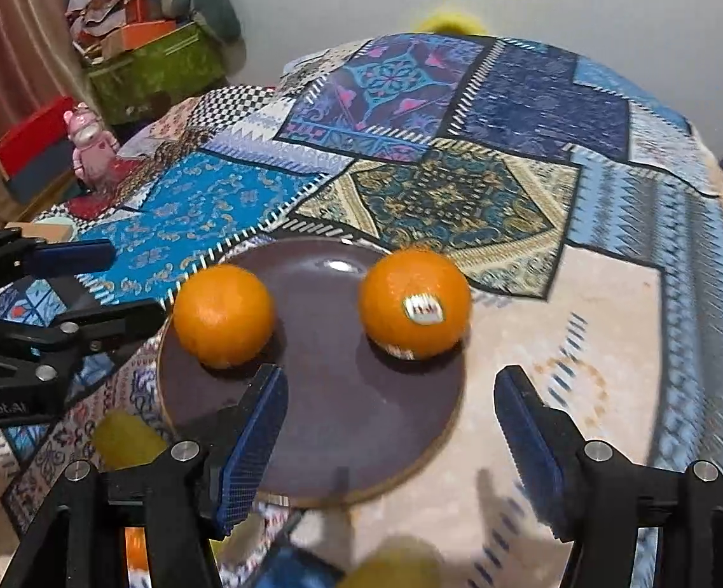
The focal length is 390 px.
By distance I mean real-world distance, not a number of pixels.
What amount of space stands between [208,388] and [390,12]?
1340 millimetres

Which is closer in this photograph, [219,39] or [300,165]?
[300,165]

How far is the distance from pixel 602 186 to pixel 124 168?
967 millimetres

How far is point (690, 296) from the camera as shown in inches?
9.09

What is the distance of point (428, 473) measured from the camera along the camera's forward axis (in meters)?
0.200

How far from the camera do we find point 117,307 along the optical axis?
14.1 centimetres

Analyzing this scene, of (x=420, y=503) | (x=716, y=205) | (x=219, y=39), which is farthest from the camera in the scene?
(x=219, y=39)

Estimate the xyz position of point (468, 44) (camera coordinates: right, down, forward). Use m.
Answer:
(0.151, -0.363, 0.476)

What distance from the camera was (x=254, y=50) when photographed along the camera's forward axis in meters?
1.376

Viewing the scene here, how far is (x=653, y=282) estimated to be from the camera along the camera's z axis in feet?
0.833

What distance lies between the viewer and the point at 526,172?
363 mm

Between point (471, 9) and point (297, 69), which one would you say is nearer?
point (297, 69)

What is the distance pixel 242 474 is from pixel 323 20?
5.002 feet

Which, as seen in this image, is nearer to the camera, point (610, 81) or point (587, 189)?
point (587, 189)

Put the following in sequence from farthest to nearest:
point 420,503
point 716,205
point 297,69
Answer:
point 297,69 > point 716,205 > point 420,503

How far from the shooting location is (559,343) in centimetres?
23.1

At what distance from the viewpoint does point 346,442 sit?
21.2 cm

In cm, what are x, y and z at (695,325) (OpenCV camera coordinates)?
(24.1, 2.6, 20.9)

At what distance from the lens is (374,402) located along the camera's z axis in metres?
0.230

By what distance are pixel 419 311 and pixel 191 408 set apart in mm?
147

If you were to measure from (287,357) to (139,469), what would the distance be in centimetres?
18.4

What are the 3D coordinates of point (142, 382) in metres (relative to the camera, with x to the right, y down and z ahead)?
(-0.153, 0.062, 0.240)

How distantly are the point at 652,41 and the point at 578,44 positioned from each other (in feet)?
0.853
